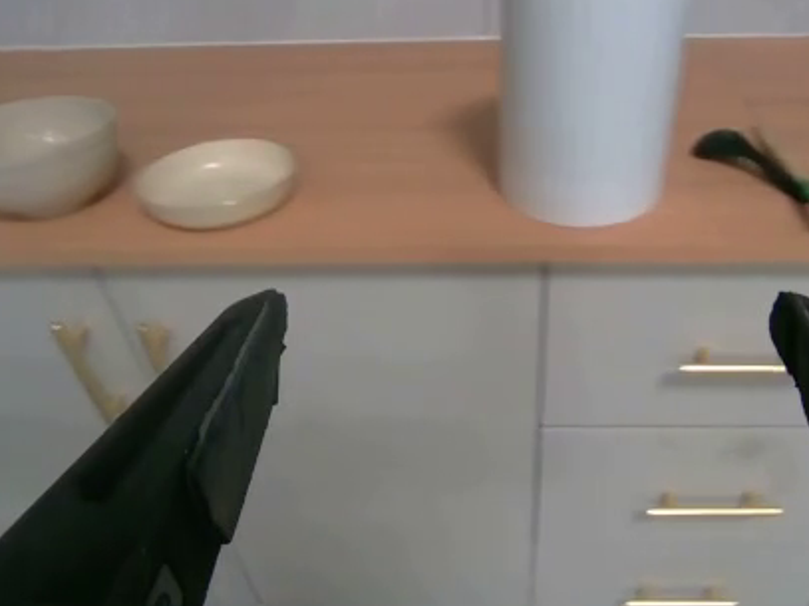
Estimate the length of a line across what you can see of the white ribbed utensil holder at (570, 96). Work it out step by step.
True size ≈ 13.0 cm
Edges: (502, 95), (675, 98)
Size in the image = sqrt((675 - 502)^2 + (98 - 95)^2) = 173 px
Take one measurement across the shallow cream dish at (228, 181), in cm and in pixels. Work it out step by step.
True size ≈ 13.2 cm
Edges: (138, 200), (294, 169)
Size in the image = sqrt((294 - 138)^2 + (200 - 169)^2) = 159 px
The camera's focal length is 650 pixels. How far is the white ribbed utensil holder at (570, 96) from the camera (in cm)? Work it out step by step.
Depth = focal length * true size / size in the image = 650 * 13.0 / 173 = 48.8 cm
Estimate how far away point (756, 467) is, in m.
0.717
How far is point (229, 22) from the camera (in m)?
0.959
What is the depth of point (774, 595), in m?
0.918
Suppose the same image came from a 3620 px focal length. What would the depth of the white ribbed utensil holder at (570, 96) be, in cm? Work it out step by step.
Depth = focal length * true size / size in the image = 3620 * 13.0 / 173 = 272.0 cm
